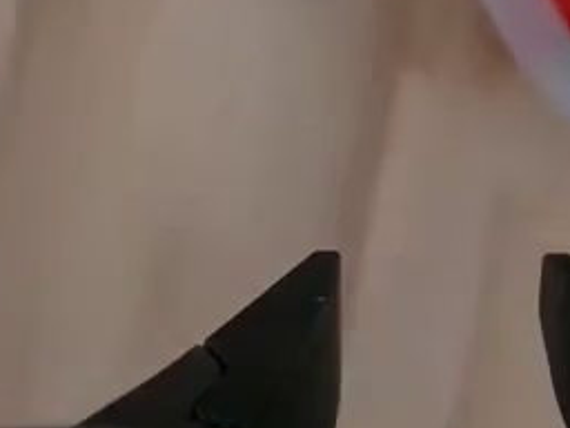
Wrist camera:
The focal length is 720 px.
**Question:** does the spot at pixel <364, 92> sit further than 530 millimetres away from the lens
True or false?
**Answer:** False.

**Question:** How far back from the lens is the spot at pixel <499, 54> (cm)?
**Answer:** Looks like 28.6 centimetres.

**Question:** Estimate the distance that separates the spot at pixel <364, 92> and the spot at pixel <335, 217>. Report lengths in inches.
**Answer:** The distance is about 2.0 inches.

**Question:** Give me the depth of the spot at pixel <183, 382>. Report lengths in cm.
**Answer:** Roughly 6.9 centimetres.

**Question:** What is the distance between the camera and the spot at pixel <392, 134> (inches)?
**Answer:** Somewhere near 10.9 inches.

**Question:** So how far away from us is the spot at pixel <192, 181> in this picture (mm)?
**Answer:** 267 millimetres.

